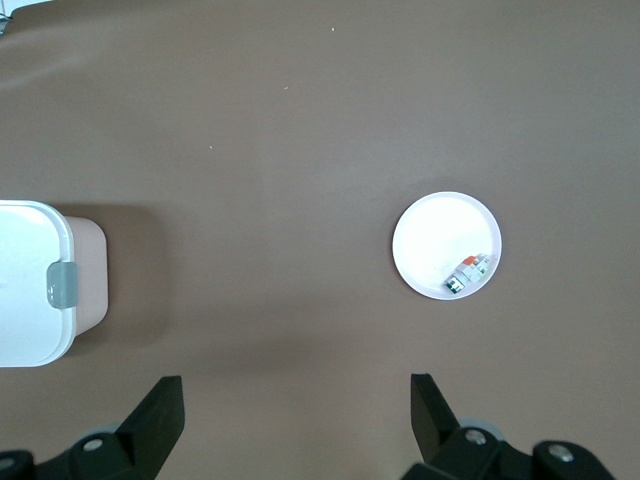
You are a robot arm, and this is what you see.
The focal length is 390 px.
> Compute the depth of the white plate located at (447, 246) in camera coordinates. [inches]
Roughly 26.4 in from the viewpoint.
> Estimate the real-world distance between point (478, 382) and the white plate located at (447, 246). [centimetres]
Roughly 24.9 cm.
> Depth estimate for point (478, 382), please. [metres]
0.682 m from the camera.
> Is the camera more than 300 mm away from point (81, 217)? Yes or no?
yes
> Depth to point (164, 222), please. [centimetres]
Somewhere near 69.0 cm.
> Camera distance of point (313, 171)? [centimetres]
Roughly 67.7 cm from the viewpoint.
